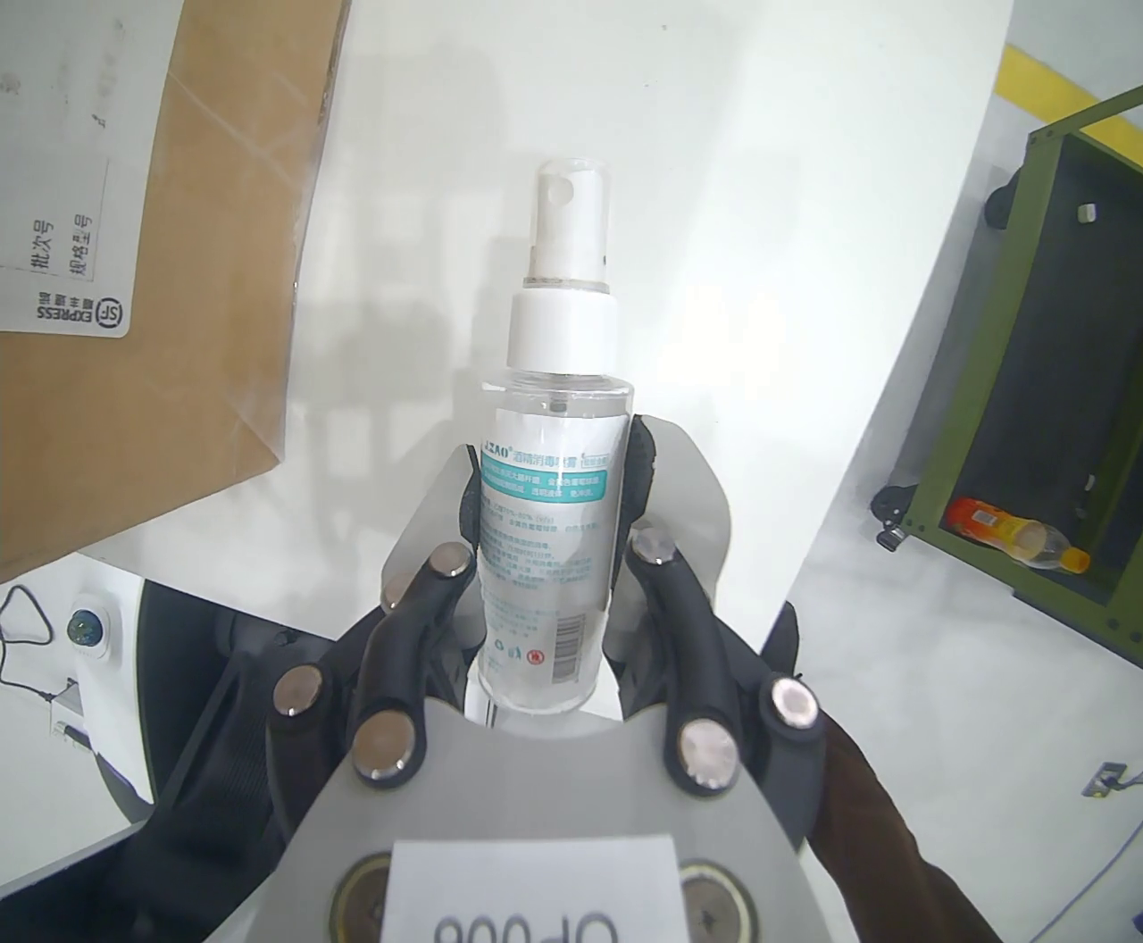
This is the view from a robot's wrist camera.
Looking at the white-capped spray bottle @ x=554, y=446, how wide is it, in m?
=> 0.036 meters.
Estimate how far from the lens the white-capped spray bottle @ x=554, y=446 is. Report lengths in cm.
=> 10.4 centimeters.
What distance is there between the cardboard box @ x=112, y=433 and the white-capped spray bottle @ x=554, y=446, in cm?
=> 11.1 centimeters.
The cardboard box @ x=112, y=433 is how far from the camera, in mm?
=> 103 millimeters.
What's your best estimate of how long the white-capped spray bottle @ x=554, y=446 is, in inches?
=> 5.9 inches.
